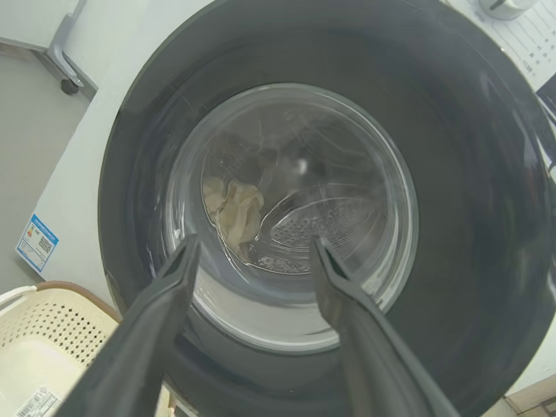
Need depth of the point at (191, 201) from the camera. 0.414m
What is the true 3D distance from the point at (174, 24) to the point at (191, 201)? 0.232m
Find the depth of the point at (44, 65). 1.007m
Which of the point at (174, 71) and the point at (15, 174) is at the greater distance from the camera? the point at (15, 174)
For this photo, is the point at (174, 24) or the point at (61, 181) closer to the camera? the point at (174, 24)
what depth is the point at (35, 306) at 0.405m
